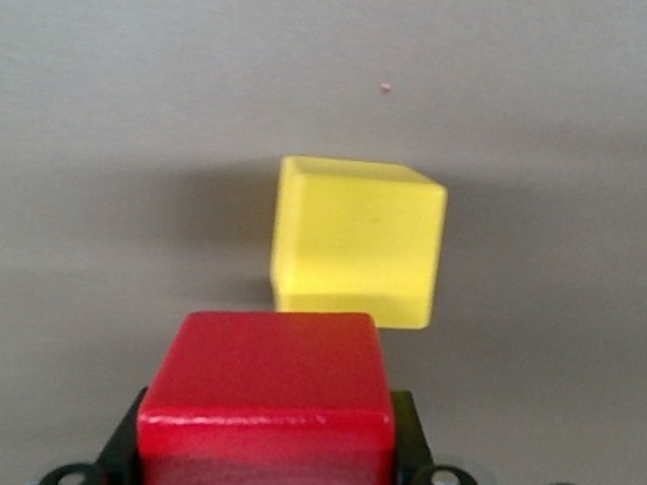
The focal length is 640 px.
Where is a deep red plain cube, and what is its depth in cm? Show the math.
Pixel: (267, 413)
Edge pixels: (139, 441), (394, 441)
Size in the image = 394 - 139 = 255 px
Actual size: about 4.9 cm
Depth = focal length * actual size / size in the image = 640 * 4.9 / 255 = 12.3 cm
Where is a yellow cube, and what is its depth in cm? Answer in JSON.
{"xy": [359, 224], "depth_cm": 18.9}
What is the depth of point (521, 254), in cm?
25.3
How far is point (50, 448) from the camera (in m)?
0.24
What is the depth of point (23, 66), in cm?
21.8
